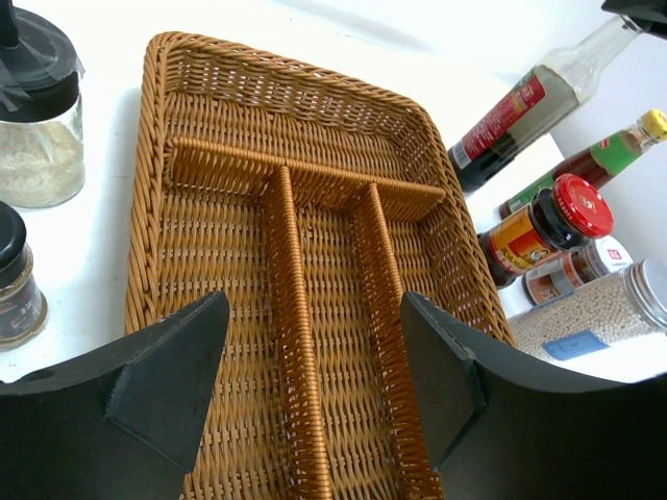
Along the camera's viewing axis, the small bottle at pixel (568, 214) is 0.350 metres out.
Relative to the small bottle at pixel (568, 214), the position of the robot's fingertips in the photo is lower.
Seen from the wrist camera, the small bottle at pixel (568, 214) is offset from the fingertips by 0.216 metres right.
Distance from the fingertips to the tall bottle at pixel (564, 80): 0.390 metres.
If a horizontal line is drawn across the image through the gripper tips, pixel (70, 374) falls below it.
